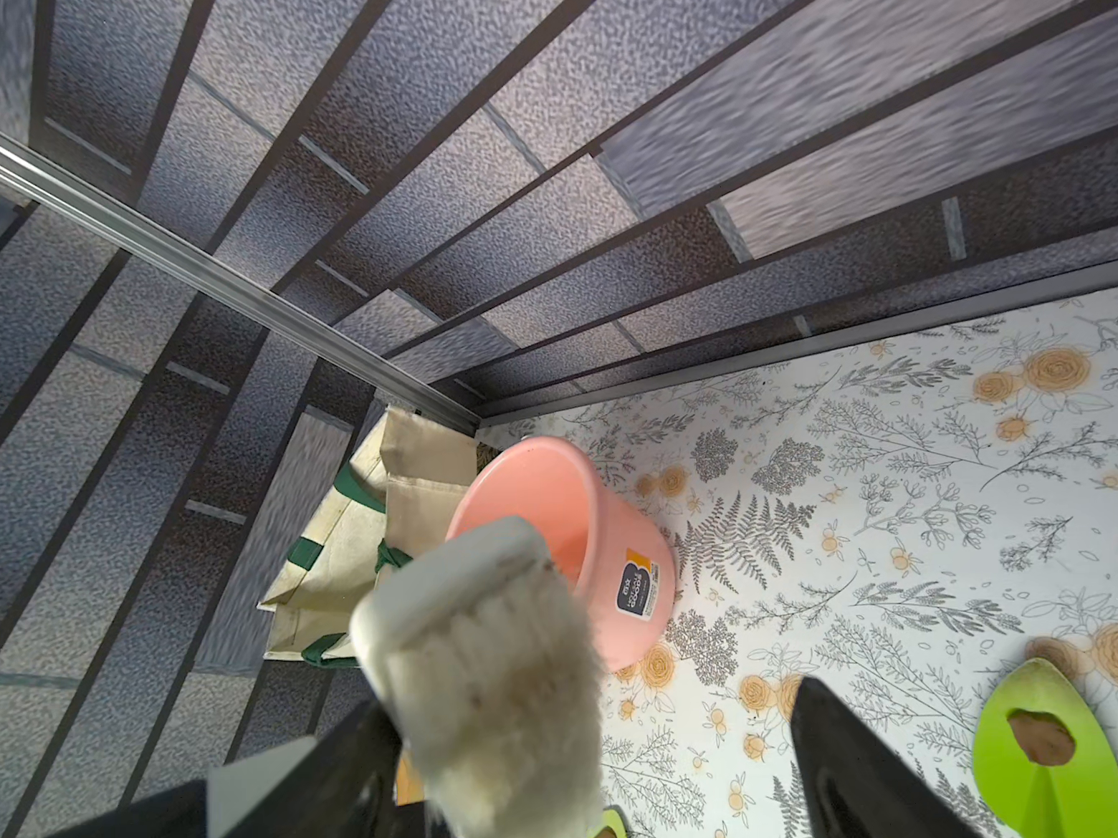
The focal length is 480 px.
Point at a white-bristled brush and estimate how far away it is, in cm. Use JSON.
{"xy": [478, 657], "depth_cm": 8.2}
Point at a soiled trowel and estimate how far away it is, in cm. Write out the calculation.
Location: (1046, 771)
Endpoints: (995, 813), (1102, 730)
Apparent span = sqrt((1102 - 995)**2 + (813 - 730)**2) = 135 px
Physical span ~ 8.1 cm
Distance = focal length * physical span / apparent span = 480 * 8.1 / 135 = 28.8 cm
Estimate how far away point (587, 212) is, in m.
0.493
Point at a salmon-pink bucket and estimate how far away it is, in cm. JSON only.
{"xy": [611, 553], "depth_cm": 41.8}
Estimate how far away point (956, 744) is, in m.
0.343
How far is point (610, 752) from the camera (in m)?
0.501
